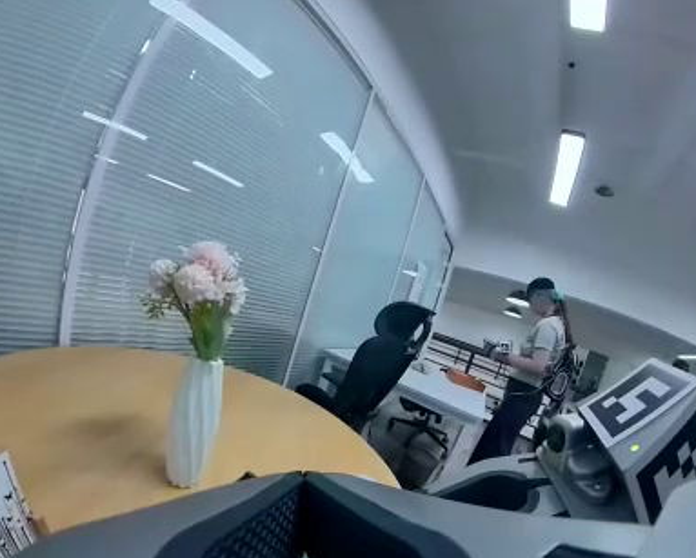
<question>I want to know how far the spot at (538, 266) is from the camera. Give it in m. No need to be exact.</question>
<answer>~3.8 m</answer>
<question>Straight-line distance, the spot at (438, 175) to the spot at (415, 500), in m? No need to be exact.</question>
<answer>~3.4 m</answer>
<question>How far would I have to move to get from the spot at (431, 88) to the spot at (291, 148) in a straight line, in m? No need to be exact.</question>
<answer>~2.1 m</answer>
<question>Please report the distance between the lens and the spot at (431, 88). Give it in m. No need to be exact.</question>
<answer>~2.5 m</answer>
